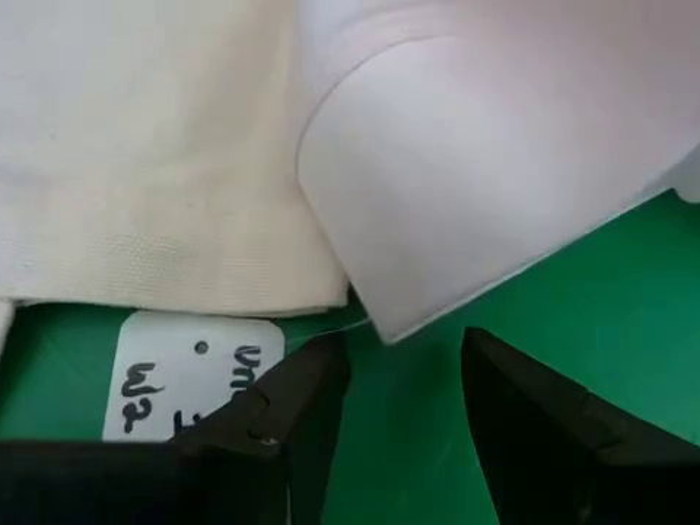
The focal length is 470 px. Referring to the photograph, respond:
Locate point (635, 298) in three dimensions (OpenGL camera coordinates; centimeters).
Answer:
(7.9, -1.0, -13.1)

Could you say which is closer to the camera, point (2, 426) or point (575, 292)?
point (2, 426)

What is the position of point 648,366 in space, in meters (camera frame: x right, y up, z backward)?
(0.079, -0.028, -0.125)

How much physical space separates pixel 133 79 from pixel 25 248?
52mm

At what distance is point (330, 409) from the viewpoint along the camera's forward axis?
8.8 centimetres

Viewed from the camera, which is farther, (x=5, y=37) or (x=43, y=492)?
(x=5, y=37)

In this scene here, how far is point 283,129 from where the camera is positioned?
0.406 feet

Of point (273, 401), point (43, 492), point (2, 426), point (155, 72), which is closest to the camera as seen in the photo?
point (43, 492)

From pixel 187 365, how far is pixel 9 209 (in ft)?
0.178

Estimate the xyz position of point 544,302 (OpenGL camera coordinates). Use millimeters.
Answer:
(52, -11, -126)

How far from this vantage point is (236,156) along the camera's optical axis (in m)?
0.121

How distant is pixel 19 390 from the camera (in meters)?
0.098

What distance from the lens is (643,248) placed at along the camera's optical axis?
0.137 meters

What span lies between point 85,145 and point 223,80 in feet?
0.129

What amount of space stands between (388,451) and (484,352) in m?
0.037

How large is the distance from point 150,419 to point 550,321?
0.329 ft

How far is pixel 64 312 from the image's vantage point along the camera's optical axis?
10.4 cm

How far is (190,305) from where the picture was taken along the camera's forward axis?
0.350ft

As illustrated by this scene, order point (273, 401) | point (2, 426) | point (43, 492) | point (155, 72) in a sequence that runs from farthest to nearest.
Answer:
point (155, 72) > point (2, 426) > point (273, 401) > point (43, 492)

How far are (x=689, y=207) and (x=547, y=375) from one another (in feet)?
0.336

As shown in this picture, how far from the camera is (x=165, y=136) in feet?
0.392

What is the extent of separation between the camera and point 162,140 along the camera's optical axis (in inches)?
4.68

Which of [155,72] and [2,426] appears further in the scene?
[155,72]
